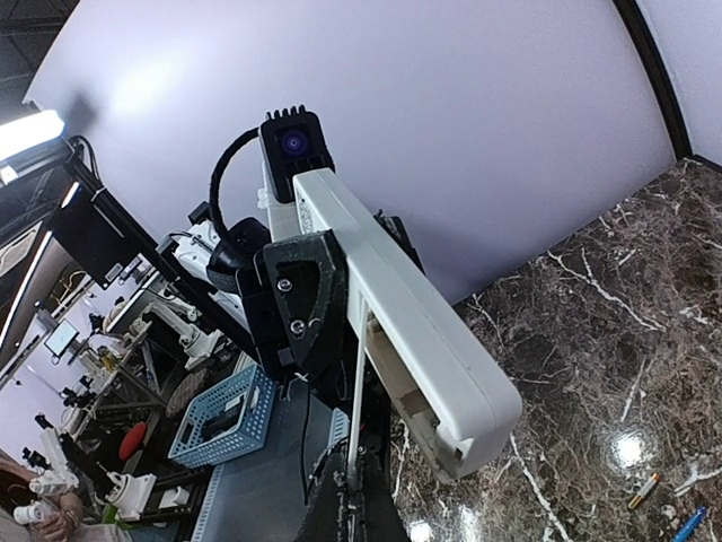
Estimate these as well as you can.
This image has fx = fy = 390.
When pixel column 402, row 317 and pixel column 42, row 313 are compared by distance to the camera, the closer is pixel column 402, row 317.
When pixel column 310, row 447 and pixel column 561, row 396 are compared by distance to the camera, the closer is pixel column 561, row 396.
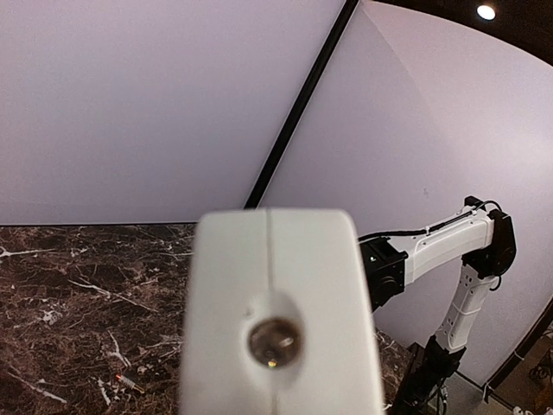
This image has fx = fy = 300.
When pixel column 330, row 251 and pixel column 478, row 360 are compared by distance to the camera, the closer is pixel column 330, row 251.
